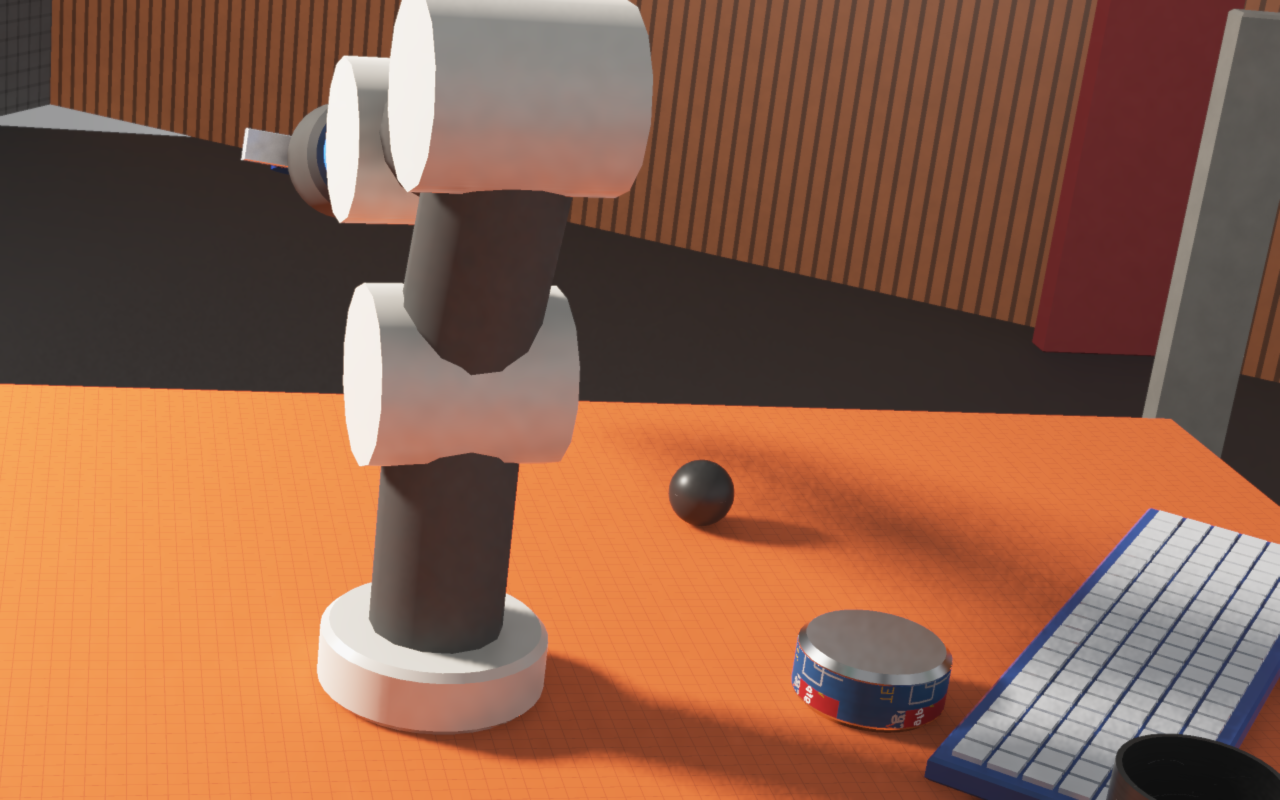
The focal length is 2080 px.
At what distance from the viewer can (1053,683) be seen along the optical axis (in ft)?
3.784

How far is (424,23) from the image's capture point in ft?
2.969

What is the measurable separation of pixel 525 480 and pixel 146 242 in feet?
10.605

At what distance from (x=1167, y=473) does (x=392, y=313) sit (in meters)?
0.746

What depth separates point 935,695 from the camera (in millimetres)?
1115

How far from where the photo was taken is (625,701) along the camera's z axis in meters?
1.112

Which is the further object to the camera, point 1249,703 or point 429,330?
point 1249,703

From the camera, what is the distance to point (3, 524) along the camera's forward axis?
1.227 meters

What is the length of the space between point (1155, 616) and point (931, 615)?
134 mm

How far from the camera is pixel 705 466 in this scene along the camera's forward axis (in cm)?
132.9

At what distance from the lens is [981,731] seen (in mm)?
1091

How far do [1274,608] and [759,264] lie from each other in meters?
3.572

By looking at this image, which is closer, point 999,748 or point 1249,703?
point 999,748

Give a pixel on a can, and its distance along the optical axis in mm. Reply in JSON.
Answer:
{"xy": [871, 670], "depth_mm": 1102}

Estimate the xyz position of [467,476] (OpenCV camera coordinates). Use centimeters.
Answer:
(-8.5, 3.8, 103.1)

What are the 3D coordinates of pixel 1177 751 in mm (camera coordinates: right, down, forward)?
(253, 166, 980)

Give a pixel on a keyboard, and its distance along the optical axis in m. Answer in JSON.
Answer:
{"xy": [1128, 665], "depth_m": 1.186}

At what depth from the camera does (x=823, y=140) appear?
4.686 metres

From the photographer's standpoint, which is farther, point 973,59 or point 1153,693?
point 973,59
